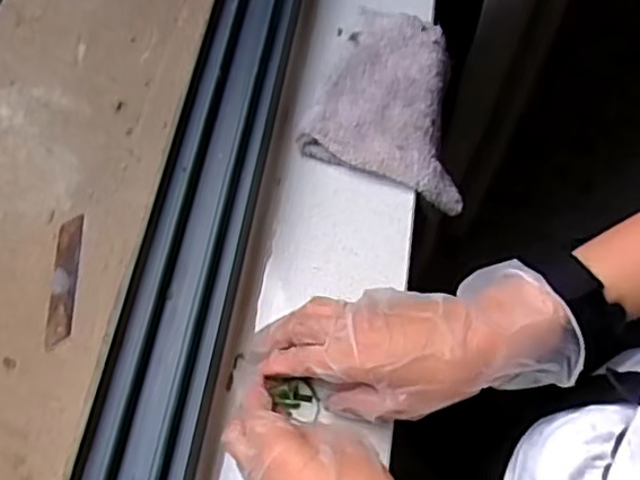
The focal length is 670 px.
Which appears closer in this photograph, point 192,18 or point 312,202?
point 312,202

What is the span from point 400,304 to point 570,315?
98 millimetres

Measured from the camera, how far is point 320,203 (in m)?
0.50

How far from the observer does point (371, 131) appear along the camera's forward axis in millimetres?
517

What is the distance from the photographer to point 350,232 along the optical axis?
491 mm

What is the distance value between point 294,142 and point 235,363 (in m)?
0.18

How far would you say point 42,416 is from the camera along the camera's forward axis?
45.2cm

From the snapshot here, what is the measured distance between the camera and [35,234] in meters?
0.52

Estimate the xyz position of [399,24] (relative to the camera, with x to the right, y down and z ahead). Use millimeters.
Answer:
(66, -181, 559)

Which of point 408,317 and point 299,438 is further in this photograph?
point 408,317

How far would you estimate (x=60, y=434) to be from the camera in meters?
0.45

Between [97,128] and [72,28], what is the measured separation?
114 mm

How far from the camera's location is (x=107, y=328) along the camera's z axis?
0.47 m

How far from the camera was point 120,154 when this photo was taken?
55.3 centimetres

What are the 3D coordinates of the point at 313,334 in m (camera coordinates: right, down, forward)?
(-0.004, 0.058, 0.409)

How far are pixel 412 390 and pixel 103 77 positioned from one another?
15.33 inches

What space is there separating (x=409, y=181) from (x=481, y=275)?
118 millimetres

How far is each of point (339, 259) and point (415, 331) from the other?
0.11m

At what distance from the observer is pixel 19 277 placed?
497 millimetres

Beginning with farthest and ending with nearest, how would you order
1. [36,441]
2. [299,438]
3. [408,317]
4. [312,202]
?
[312,202] > [36,441] > [408,317] > [299,438]

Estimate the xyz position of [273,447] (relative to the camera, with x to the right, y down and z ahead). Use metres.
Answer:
(-0.024, 0.108, 0.351)

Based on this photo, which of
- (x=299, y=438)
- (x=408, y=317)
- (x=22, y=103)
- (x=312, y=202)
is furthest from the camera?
(x=22, y=103)
